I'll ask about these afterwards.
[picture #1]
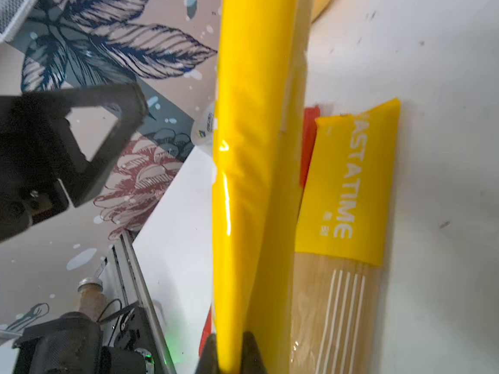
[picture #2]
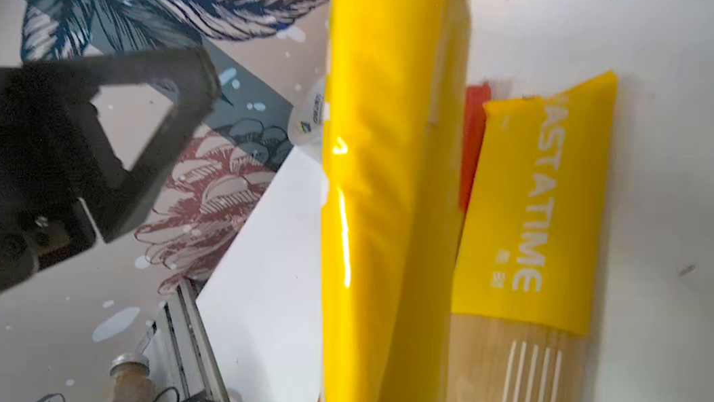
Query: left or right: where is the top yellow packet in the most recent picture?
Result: right
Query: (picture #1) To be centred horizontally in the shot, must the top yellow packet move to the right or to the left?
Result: left
